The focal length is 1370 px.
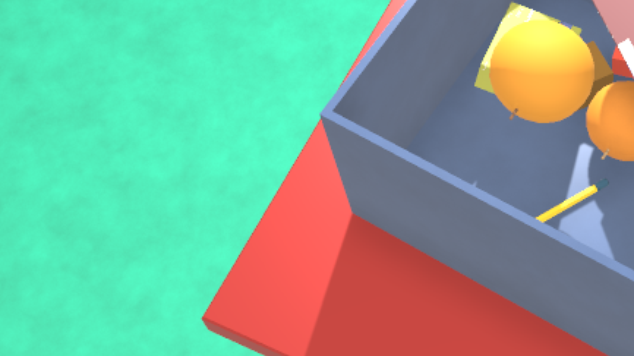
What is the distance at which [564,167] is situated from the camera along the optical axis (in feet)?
3.897

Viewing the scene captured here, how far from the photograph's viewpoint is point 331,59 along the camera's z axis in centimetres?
228.8

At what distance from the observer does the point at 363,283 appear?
1173 mm

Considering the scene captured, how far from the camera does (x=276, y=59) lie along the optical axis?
2.307 m

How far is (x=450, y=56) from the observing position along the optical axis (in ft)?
3.969

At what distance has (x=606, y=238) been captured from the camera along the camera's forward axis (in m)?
1.150

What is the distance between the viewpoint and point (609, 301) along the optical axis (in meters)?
1.007
